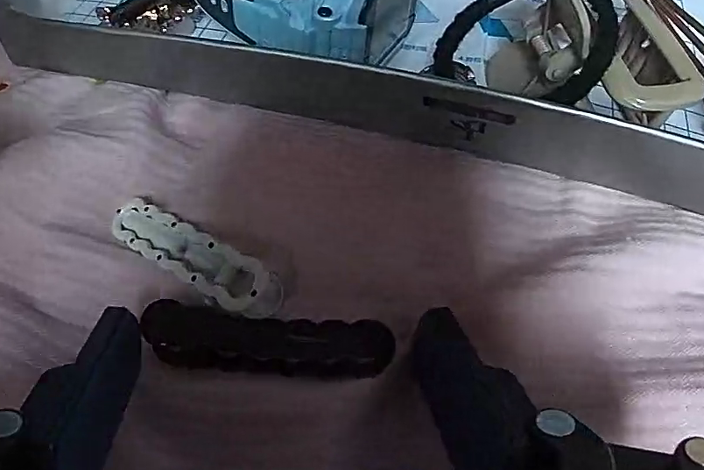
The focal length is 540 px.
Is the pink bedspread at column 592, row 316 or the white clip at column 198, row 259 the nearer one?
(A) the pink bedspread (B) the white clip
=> (A) the pink bedspread
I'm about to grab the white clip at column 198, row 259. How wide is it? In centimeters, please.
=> 1.4 cm
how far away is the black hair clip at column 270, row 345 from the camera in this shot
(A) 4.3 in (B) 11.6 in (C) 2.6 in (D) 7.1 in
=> (A) 4.3 in
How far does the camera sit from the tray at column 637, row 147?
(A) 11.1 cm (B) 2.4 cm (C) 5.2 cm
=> (A) 11.1 cm
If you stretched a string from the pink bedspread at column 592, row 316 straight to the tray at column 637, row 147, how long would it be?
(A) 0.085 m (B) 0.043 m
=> (B) 0.043 m
